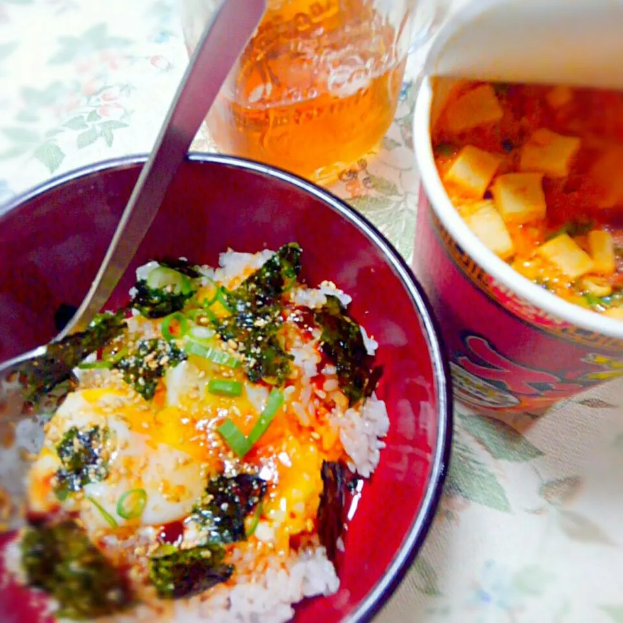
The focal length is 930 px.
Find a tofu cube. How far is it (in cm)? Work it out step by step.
Location: (549, 153)
Opposite edges: (520, 157), (579, 148)
Span in pixels = sqrt((579 - 520)^2 + (157 - 148)^2) = 60 px
Real span: about 1.6 cm
Depth = focal length * real span / span in pixels = 930 * 1.6 / 60 = 24.8 cm
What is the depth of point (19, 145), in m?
0.363
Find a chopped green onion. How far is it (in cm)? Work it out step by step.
Location: (211, 354)
Opposite edges: (183, 344), (240, 364)
Span in pixels = sqrt((240 - 183)^2 + (364 - 344)^2) = 60 px
Real span: about 1.9 cm
Depth = focal length * real span / span in pixels = 930 * 1.9 / 60 = 29.4 cm
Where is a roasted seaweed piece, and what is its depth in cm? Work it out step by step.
Location: (262, 317)
Opposite edges: (252, 380), (281, 246)
Span in pixels = sqrt((281 - 252)^2 + (380 - 246)^2) = 137 px
Real span: about 4.4 cm
Depth = focal length * real span / span in pixels = 930 * 4.4 / 137 = 29.9 cm
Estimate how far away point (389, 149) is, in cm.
35.4
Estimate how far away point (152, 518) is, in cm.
27.1
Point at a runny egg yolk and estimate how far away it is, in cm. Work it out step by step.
Location: (294, 489)
Opposite edges: (285, 545), (302, 441)
Span in pixels = sqrt((302 - 285)^2 + (545 - 441)^2) = 105 px
Real span: about 3.1 cm
Depth = focal length * real span / span in pixels = 930 * 3.1 / 105 = 27.5 cm
